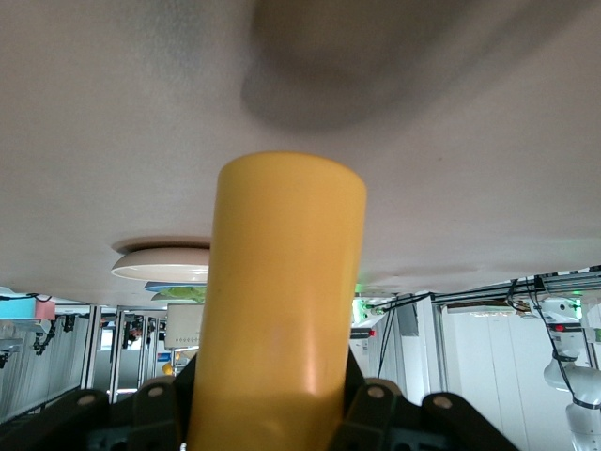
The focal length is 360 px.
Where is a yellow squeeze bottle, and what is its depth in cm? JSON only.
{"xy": [282, 300], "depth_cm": 11.1}
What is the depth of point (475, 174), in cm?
24.5
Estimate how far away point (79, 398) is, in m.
0.10
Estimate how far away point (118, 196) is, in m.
0.27
